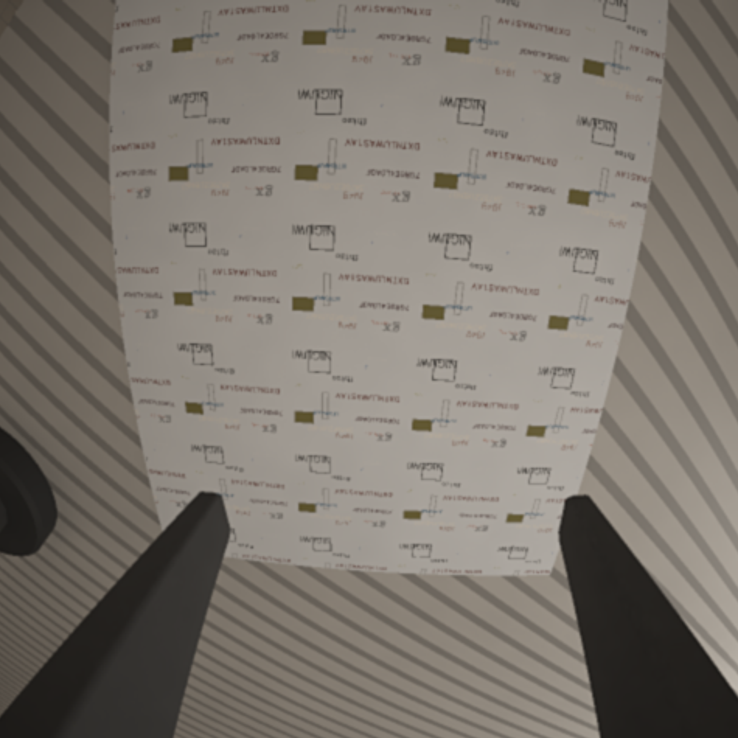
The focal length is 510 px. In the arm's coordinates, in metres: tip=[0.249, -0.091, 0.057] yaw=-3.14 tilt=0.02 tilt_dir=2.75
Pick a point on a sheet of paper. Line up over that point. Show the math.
Sheet of paper: at (378, 264)
Going straight down, the gripper lands at: (397, 321)
Gap right in the picture ≈ -0.007 m
Gap up in the picture ≈ 0.022 m
Picture right, in the arm's axes = (cos(yaw), sin(yaw)) = (cos(-3.14), sin(-3.14)) = (-1.000, -0.002)
Picture up, in the arm's axes = (-sin(yaw), cos(yaw)) = (0.002, -1.000)
Move = gap right * picture right + gap up * picture up = -0.007 * (-1.000, -0.002) + 0.022 * (0.002, -1.000) = (0.007, -0.022) m
New position = tip + move = (0.249, -0.091) + (0.007, -0.022) = (0.256, -0.113) m
Distance to move = sqrt(0.007^2 + (-0.022)^2) = 0.023 m
Lined up to begin with (within 0.02 m)? 0.023 >= 0.02, so no
